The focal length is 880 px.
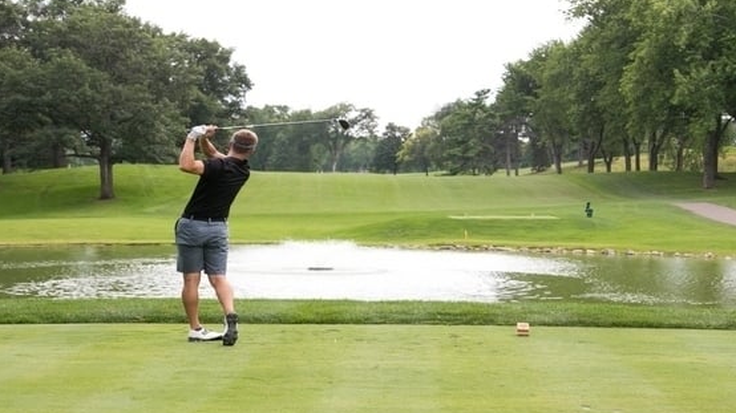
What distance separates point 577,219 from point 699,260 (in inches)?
441

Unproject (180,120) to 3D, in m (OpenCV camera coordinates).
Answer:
(-12.99, -5.98, 61.12)

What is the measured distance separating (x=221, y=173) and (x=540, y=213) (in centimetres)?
3518

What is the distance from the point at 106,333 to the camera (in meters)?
9.03

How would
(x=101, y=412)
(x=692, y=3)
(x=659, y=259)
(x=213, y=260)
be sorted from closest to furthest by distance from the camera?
(x=101, y=412) < (x=213, y=260) < (x=659, y=259) < (x=692, y=3)

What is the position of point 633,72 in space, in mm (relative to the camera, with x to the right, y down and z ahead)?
(16461, -8331, 53846)

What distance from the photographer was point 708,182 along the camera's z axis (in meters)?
57.0

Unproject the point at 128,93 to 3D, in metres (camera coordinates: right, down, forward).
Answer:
(-15.01, -7.08, 55.43)

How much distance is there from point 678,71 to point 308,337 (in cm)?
4707

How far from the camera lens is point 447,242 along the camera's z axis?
3396 centimetres

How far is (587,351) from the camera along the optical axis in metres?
7.92

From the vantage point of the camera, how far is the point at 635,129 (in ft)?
189

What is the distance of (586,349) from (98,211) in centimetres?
4939

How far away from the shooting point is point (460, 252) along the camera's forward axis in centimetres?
3055

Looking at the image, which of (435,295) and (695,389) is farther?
(435,295)

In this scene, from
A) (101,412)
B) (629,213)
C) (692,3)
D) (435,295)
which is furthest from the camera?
(692,3)

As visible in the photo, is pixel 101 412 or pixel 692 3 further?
pixel 692 3

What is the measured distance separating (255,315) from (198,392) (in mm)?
4766

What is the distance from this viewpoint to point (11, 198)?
59.2 m

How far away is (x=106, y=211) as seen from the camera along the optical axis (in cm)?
5368

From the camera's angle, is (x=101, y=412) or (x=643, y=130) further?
(x=643, y=130)

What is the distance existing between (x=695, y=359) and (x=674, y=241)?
27410mm

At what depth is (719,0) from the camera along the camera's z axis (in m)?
52.5
